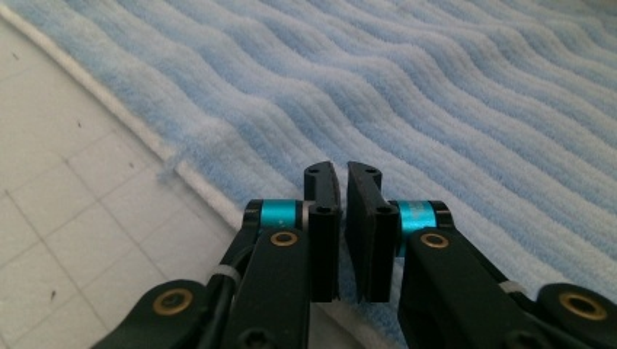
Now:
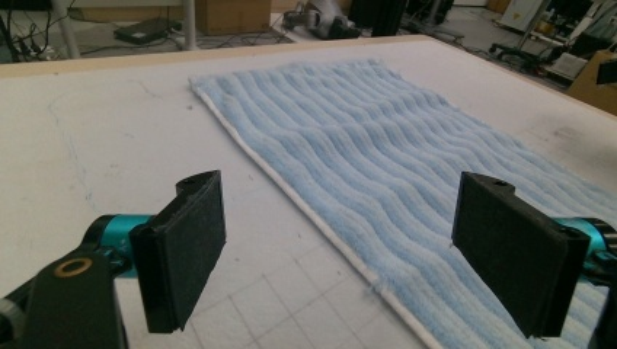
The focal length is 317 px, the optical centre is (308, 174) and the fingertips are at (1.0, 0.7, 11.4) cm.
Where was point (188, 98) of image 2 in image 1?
out of view
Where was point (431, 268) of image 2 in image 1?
[256, 124]
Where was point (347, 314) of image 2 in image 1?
[133, 219]
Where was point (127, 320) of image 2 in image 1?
out of view
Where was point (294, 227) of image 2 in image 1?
[75, 115]
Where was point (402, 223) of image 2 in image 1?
[236, 75]
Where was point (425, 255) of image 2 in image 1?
[253, 106]
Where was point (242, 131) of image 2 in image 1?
out of view
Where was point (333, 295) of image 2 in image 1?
[117, 199]
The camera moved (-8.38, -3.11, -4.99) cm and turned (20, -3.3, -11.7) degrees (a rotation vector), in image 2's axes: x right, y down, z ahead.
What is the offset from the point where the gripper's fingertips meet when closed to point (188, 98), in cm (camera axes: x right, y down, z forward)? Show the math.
Match in image 1: out of view, so can't triangulate
Depth by eye ≈ 28.5 cm
Right of the camera = (x − centre x) × depth / focal length = (188 − 308) × 28.5 / 317 = -10.8 cm
Down from the camera = (y − centre y) × depth / focal length = (98 − 174) × 28.5 / 317 = -6.8 cm
Offset = (right, down, depth) − fingertips = (-10.8, -6.8, 28.5) − (1.0, 0.7, 11.4) = (-11.8, -7.5, 17.1) cm
Is that point where the fingertips would close? no
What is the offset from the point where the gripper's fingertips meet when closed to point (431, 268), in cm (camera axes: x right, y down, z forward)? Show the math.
Match in image 1: (256, 124)
Lens distortion: small
With the camera's turn undone = (256, 124) rotated by (-20, 3.3, 11.7) degrees = (274, 227)
Disparity in x = 274 − 431 = -157 px
Pixels from centre = 274 − 308 = -34 px
Depth = (focal length × move right − pixels from centre × move ahead) / disparity = (317 × (-8.38) − (-34) × (-4.99)) / (-157) = (-2656.46 − 169.66) / (-157) = -2826.12 / (-157) = 18.0 cm
Right of the camera = (x − centre x) × depth / focal length = (431 − 308) × 18.0 / 317 = 7.0 cm
Down from the camera = (y − centre y) × depth / focal length = (268 − 174) × 18.0 / 317 = 5.3 cm
Offset = (right, down, depth) − fingertips = (7.0, 5.3, 18.0) − (1.0, 0.7, 11.4) = (6.0, 4.6, 6.6) cm
Is that point where the fingertips would close? no
